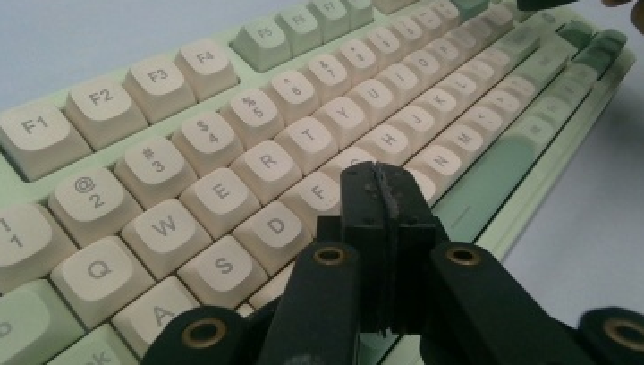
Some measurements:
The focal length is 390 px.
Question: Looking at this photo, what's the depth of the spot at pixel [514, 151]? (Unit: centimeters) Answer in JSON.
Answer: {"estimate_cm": 15.9}

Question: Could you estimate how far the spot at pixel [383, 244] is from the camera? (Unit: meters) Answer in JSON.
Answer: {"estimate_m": 0.078}

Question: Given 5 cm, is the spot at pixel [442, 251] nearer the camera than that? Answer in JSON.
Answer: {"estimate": false}

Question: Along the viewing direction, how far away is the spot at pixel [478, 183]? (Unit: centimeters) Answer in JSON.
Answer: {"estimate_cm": 14.4}

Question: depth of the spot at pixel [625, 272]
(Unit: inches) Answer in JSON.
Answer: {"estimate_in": 6.8}

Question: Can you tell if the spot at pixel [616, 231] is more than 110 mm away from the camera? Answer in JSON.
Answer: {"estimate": true}

